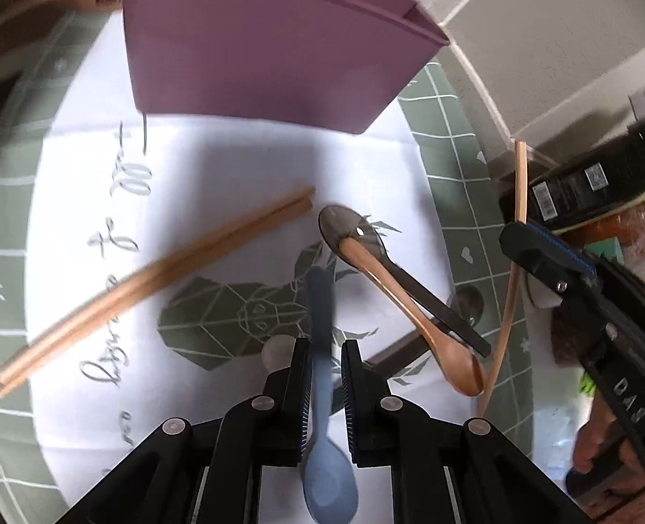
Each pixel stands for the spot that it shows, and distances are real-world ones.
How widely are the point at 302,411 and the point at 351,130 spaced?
7.83 inches

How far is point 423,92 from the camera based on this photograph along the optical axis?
0.837ft

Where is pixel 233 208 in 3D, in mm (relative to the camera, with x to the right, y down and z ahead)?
(-52, -31, 163)

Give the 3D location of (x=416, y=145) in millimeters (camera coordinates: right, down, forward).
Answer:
(84, -106, 239)

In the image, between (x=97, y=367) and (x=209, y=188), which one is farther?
(x=209, y=188)

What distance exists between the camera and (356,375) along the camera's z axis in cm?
9.6

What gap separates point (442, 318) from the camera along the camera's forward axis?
19.7 cm

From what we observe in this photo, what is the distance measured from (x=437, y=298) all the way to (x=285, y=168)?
0.141 meters

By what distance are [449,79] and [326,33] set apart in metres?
0.226

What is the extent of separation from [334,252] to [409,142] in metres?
0.135

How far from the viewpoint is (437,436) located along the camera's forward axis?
65 millimetres

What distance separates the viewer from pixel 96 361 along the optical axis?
0.112m

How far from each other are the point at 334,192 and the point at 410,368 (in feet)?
0.415

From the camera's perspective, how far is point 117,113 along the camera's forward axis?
0.143 m

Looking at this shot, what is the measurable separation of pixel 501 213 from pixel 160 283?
1.049ft

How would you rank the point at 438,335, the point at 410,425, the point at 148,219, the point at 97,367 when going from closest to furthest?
the point at 410,425, the point at 97,367, the point at 148,219, the point at 438,335

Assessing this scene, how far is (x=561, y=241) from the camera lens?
0.107 m

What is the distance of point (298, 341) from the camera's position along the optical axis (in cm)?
11.9

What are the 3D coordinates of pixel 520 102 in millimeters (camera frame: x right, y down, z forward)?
(196, -160, 207)

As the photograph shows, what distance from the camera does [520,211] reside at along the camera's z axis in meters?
0.115

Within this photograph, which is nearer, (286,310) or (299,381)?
(299,381)

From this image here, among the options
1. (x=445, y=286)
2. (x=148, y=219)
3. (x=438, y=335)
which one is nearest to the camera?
(x=148, y=219)

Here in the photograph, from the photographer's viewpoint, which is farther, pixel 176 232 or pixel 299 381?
pixel 176 232
